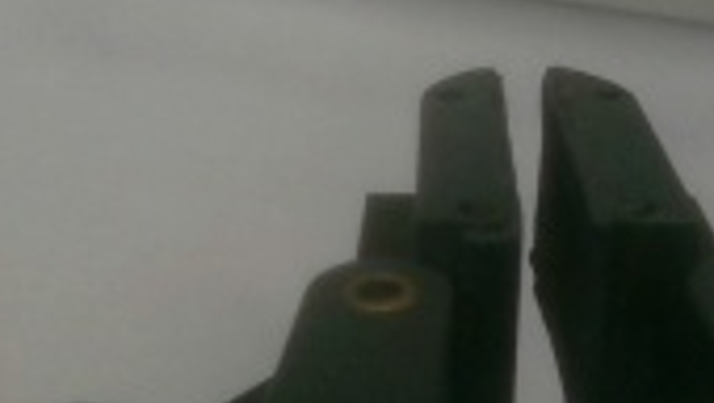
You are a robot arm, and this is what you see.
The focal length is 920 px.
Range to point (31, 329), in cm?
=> 19.3
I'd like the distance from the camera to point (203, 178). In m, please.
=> 0.202
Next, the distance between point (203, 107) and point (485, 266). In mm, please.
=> 143
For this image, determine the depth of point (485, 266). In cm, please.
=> 7.6
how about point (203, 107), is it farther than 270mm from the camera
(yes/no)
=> no
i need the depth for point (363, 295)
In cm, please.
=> 7.3
